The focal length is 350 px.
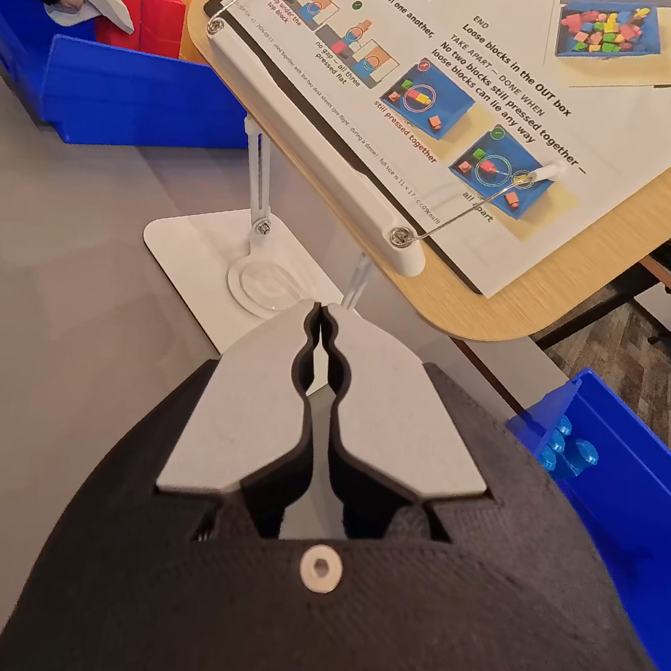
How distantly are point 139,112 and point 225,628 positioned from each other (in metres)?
0.451

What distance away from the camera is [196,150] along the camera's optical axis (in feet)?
1.414

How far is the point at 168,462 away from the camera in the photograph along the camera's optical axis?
0.068 meters

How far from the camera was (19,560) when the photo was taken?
17.3cm

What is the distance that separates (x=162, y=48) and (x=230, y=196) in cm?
19.0

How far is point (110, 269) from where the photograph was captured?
28.4cm

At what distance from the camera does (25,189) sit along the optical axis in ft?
0.938

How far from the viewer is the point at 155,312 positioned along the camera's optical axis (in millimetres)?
283

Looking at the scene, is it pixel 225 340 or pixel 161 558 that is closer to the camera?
pixel 161 558

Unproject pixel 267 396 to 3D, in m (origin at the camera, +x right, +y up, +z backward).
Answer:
(-0.017, -0.015, -0.084)

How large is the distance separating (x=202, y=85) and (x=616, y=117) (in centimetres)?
37.5

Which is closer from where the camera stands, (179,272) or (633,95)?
(633,95)

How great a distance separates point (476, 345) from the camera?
485 mm

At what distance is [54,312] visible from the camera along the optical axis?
244 millimetres

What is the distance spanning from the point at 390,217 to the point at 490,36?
13.5 cm

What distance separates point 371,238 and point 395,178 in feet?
0.136

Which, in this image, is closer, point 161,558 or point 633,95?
point 161,558

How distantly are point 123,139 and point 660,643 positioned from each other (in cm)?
69.6

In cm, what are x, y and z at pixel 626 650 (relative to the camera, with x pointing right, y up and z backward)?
(3.9, -4.2, -4.9)

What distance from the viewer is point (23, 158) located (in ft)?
0.991

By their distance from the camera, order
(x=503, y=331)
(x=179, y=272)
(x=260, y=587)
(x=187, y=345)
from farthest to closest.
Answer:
(x=179, y=272) → (x=187, y=345) → (x=503, y=331) → (x=260, y=587)

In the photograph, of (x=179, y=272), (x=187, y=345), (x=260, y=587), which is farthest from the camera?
(x=179, y=272)

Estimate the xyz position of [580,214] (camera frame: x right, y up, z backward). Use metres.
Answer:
(0.126, 0.062, -0.182)
